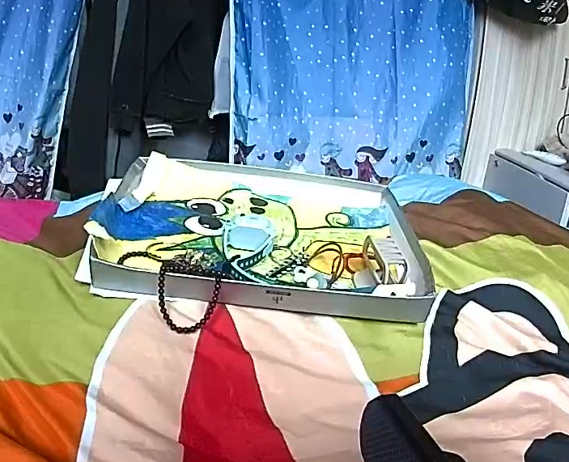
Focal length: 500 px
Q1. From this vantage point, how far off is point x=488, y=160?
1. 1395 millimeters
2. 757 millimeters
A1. 1

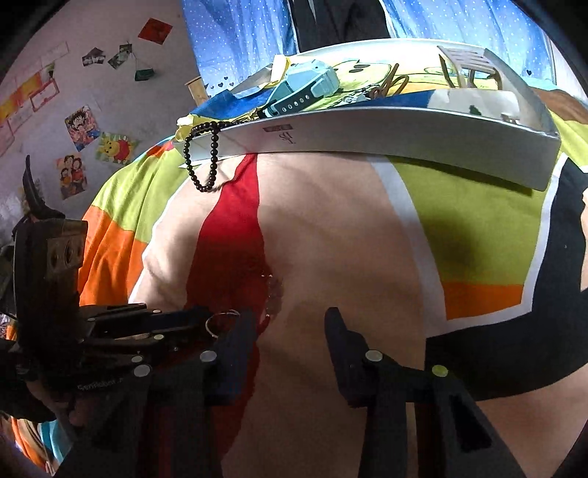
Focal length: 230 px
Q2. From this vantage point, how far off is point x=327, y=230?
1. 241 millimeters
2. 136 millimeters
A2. 2

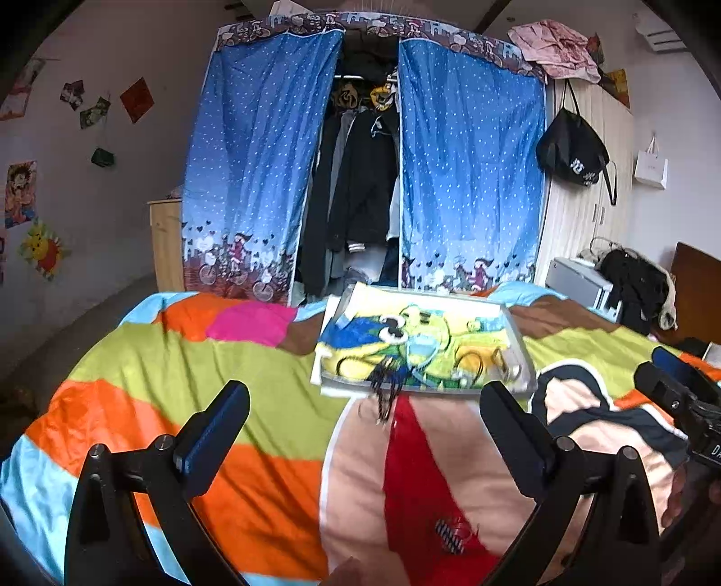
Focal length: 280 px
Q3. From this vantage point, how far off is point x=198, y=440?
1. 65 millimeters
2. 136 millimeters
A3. 1

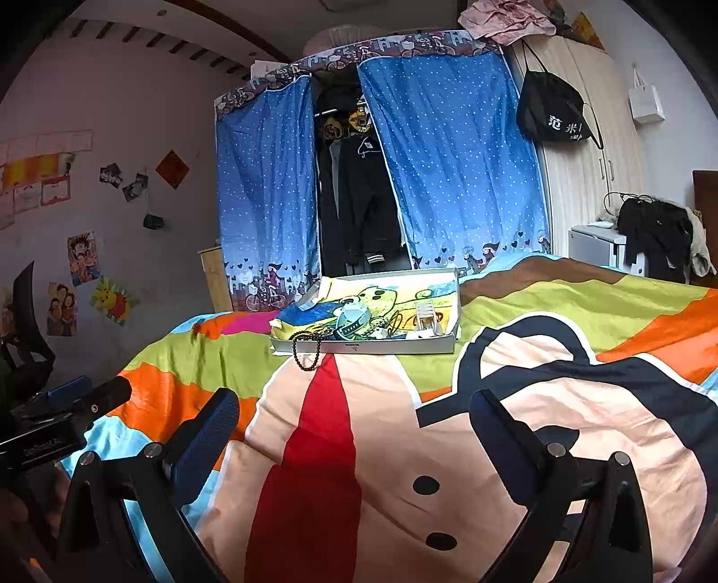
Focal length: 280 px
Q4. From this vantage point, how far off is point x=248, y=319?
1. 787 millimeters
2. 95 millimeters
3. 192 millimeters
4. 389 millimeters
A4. 1

